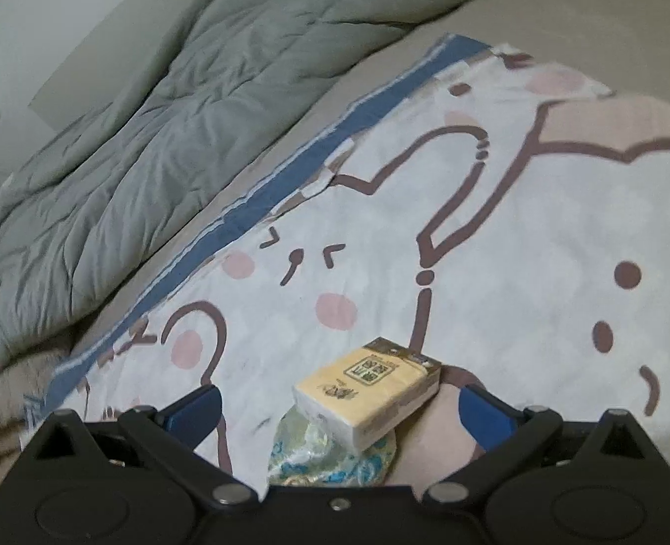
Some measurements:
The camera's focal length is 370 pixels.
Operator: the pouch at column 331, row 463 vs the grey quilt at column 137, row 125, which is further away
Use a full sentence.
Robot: Measured from the camera, the farther of the pouch at column 331, row 463 and the grey quilt at column 137, row 125 is the grey quilt.
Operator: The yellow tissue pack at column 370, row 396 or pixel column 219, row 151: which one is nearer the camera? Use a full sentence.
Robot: From the camera's viewpoint, the closer of the yellow tissue pack at column 370, row 396 and pixel column 219, row 151 is the yellow tissue pack at column 370, row 396.
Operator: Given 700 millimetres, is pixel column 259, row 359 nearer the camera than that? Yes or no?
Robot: Yes
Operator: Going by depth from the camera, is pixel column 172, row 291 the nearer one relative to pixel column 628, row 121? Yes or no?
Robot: No
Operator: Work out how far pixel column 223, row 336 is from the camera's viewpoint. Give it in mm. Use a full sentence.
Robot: The scene depth at pixel column 223, row 336 is 337 millimetres.
